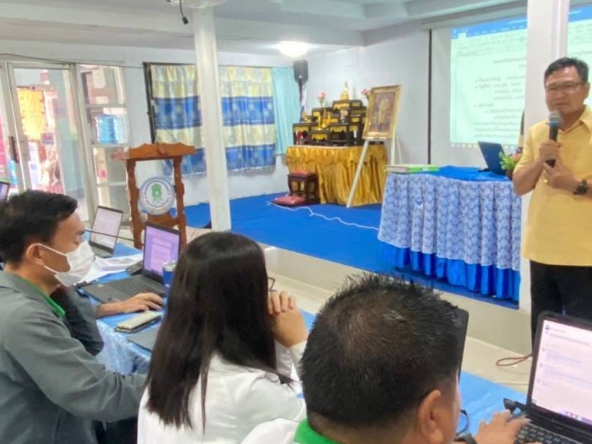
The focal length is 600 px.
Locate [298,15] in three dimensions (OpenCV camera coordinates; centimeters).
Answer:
(5, -229, 686)

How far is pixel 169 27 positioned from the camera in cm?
648

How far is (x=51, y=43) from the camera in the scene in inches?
276

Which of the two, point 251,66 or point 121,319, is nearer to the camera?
point 121,319

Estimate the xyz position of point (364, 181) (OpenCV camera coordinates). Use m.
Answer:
(0.89, -0.52, 7.69)

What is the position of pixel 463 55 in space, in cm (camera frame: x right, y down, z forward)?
(194, -192, 689)

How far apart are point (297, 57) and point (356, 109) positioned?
1907mm

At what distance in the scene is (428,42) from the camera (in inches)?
291

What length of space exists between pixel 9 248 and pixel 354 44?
7207 millimetres

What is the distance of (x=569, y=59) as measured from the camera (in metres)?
2.12

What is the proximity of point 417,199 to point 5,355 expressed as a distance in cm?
333

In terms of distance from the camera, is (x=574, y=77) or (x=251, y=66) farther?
(x=251, y=66)

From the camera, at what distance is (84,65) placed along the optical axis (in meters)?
7.41

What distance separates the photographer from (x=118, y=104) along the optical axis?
7747 mm

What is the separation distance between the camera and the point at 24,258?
5.46 feet

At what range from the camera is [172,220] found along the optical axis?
4206mm

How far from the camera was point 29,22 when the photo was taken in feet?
18.7

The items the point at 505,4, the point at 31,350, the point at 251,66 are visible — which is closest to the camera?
the point at 31,350

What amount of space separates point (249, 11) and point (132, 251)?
3957 millimetres

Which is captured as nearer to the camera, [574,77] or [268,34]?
[574,77]

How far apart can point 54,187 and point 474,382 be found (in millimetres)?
6944

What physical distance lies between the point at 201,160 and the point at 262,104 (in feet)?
4.32

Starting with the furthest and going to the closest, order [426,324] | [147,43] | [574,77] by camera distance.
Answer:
[147,43] → [574,77] → [426,324]
